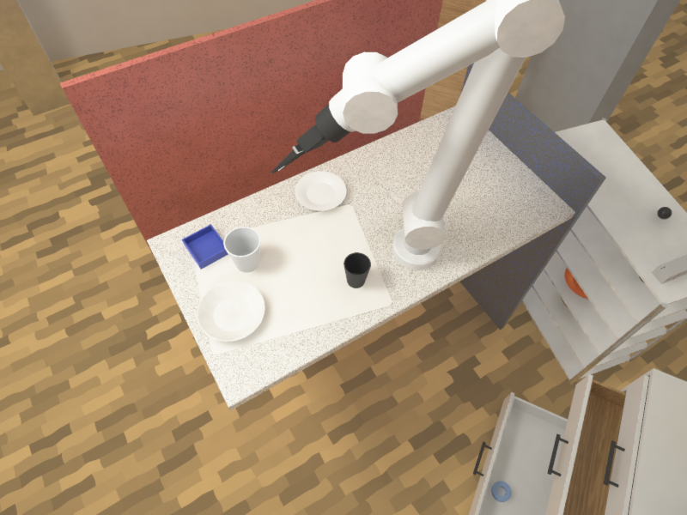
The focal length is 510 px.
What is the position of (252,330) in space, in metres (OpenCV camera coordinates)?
(-0.220, 0.174, 1.226)

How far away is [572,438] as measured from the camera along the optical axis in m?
1.469

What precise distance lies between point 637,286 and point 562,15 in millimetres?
1176

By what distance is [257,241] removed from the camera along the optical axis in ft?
4.291

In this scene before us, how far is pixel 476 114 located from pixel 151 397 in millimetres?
1625

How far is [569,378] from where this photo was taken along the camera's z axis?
6.641 feet

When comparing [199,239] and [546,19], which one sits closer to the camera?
[546,19]

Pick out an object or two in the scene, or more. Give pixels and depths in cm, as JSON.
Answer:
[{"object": "plate", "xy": [320, 190], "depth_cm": 148.5}, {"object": "cup", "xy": [243, 246], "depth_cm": 134.6}]

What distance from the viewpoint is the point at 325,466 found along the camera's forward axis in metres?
1.837

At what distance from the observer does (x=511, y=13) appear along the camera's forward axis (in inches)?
29.55

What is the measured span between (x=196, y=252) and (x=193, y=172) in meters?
0.332

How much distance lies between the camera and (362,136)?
6.207ft

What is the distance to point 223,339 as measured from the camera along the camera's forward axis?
47.64 inches

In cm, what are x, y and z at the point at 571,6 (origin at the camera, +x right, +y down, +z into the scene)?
(99.0, -109.1, 221.4)

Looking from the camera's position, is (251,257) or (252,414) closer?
(251,257)

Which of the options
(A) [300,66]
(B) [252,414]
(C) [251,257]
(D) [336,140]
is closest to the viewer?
(D) [336,140]

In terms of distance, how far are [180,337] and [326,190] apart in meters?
1.011

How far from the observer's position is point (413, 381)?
6.604 feet
